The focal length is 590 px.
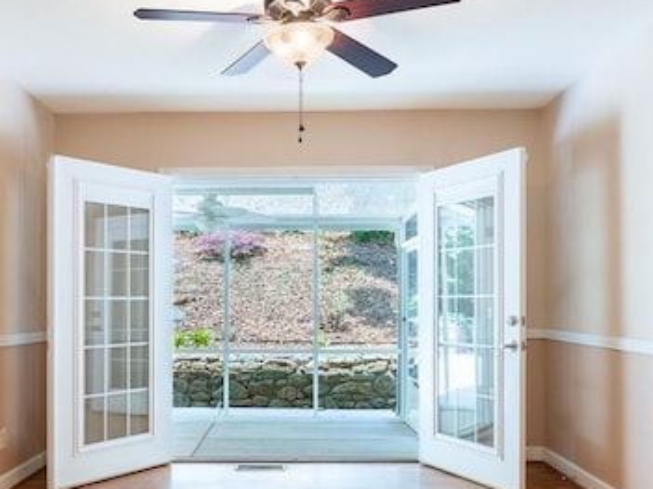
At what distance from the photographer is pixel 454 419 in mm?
3763

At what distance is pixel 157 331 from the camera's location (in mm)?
3927

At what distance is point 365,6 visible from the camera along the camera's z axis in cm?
230

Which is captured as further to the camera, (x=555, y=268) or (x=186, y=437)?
(x=186, y=437)

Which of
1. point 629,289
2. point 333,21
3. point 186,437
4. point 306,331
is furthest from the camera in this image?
point 306,331

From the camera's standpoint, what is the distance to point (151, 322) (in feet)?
12.9

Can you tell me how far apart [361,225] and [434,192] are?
9.19 feet

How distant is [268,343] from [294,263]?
3.46 feet

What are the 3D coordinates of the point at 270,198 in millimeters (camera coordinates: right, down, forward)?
(-623, -491, 6718)

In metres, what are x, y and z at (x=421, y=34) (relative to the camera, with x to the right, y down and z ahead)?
(0.47, -1.03, 3.10)

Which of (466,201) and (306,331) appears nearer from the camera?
(466,201)

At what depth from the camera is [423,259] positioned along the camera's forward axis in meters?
4.07

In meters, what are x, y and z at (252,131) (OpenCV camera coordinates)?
(-0.52, -0.77, 4.28)

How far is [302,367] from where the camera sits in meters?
6.70

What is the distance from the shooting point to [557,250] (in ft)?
13.1

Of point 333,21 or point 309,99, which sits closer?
point 333,21

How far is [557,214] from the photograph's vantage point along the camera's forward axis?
400 centimetres

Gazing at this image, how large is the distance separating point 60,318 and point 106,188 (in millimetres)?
866

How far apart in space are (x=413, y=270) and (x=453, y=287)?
2.29 metres

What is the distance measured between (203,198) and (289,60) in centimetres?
386

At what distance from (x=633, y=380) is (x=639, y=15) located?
1.77 m

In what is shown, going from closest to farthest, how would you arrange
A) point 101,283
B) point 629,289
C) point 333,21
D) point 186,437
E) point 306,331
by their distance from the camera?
point 333,21 < point 629,289 < point 101,283 < point 186,437 < point 306,331

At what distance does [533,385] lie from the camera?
4.05 meters
